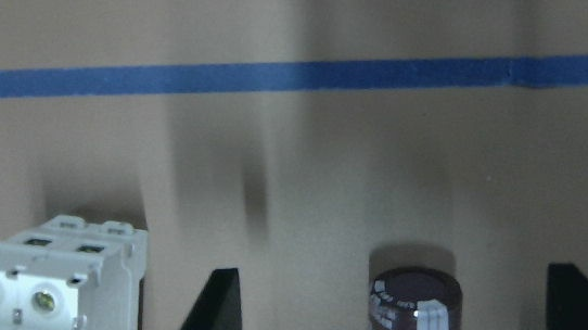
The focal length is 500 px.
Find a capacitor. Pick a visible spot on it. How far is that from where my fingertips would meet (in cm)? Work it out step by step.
Where the fingertips would meet: at (388, 277), depth ≈ 16.0 cm
Capacitor: at (416, 302), depth ≈ 15.4 cm
Ahead = object depth − fingertip depth = 15.4 − 16.0 = -0.6 cm
Right of the fingertips ≈ 0.8 cm
Down from the fingertips ≈ 0.5 cm
Straight-line distance = √(ahead² + right² + down²) = √((-0.6)² + 0.8² + 0.5²) = 1.1 cm
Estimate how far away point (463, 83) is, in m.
0.17
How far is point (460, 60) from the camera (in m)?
0.17
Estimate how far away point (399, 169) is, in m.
0.17
